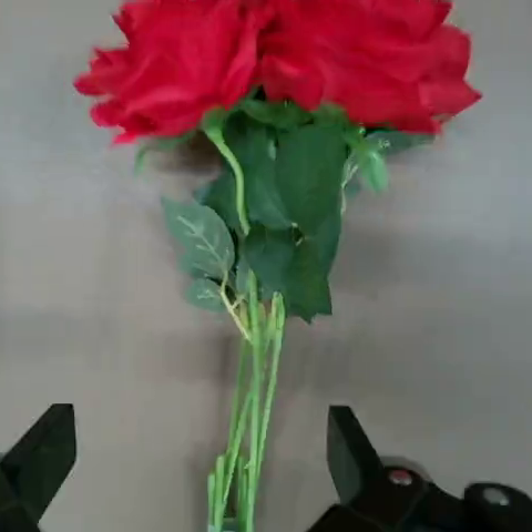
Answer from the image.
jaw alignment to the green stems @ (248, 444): Right: 2.1 cm and down: 9.1 cm
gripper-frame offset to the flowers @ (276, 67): Right: 2.8 cm, up: 13.2 cm and forward: 3.8 cm
